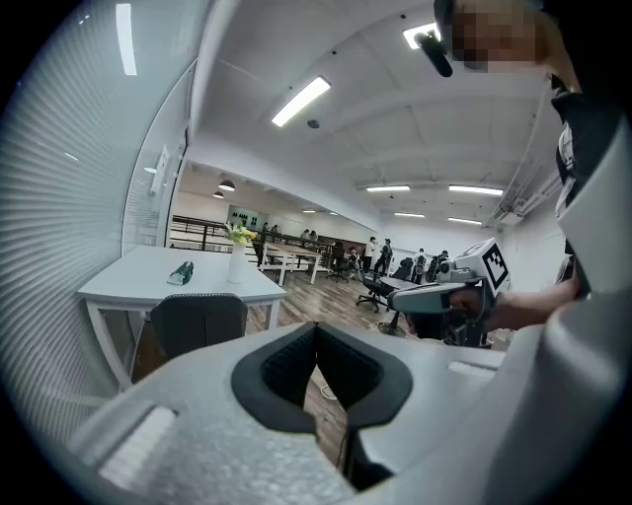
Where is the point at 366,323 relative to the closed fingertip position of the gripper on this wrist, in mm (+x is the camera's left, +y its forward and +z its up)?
(-798, 2021, -1091)

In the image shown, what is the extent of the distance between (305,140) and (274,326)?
4.284m

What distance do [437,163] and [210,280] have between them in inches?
193.05

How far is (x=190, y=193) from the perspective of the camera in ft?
11.185

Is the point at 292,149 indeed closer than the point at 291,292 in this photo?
No

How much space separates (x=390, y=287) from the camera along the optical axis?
5.844 ft

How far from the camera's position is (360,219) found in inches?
226.24

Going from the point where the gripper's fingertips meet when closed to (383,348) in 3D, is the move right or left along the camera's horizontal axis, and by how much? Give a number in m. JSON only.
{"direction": "right", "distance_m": 0.024}

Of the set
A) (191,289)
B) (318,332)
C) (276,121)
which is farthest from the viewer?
(276,121)

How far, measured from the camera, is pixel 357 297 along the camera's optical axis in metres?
3.264

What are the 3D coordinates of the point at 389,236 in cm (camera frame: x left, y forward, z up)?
(-310.7, 584.5, 59.5)

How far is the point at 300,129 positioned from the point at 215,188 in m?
3.015

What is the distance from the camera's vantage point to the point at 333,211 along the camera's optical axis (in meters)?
4.847

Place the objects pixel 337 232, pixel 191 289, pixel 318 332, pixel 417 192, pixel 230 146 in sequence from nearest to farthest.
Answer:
pixel 318 332, pixel 191 289, pixel 230 146, pixel 417 192, pixel 337 232

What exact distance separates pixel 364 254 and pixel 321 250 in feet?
6.240

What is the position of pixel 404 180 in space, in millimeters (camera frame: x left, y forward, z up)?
(-2830, 4069, 2248)

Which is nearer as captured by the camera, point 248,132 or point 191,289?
point 191,289

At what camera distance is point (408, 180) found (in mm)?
3979

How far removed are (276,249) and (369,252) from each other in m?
3.917

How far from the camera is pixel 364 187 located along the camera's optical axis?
4.995m

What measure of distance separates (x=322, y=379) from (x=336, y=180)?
5.026 meters

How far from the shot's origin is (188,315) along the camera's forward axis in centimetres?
43.2

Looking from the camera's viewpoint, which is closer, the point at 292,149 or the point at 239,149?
the point at 239,149

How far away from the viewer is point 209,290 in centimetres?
63.2

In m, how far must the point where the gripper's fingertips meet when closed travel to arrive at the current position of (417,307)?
0.128

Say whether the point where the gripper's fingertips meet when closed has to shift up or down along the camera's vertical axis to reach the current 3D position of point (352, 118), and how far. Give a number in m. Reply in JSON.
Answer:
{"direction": "up", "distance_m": 2.829}

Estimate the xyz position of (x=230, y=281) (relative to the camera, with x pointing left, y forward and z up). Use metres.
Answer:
(0.496, 0.793, -0.183)
